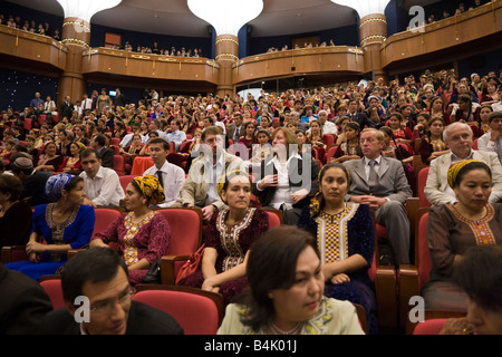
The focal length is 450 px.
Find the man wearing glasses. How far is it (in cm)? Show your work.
Location: (103, 300)
Edges: (61, 286), (182, 329)
Span in the image = √((182 - 61)² + (329 - 286)²) = 128 px
Real span ≈ 42.3 cm
Distance from the camera = focal length × real span / span in the image = 450 × 42.3 / 128 = 148.7 cm
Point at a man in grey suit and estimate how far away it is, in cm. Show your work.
Location: (382, 191)
Edges: (361, 132), (406, 263)
Span in the image = √((406 - 361)² + (263 - 132)²) = 139 px
Real span ≈ 96.7 cm
Distance from the camera = focal length × real span / span in the image = 450 × 96.7 / 139 = 313.1 cm
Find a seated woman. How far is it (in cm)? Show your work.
Location: (343, 241)
Edges: (325, 165), (372, 333)
Span in the image = √((372 - 325)² + (333 - 165)²) = 174 px
Real span ≈ 90.1 cm
Distance from the camera = focal length × real span / span in the image = 450 × 90.1 / 174 = 233.0 cm
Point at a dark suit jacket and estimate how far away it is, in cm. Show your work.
Location: (134, 321)
Edges: (40, 324), (176, 321)
Span in the image = √((176 - 40)² + (324 - 321)²) = 136 px
Real span ≈ 45.8 cm
Distance from the camera = focal length × real span / span in the image = 450 × 45.8 / 136 = 151.5 cm
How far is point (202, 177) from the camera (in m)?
3.533
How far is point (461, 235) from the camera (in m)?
2.155
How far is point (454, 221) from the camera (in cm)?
219.8
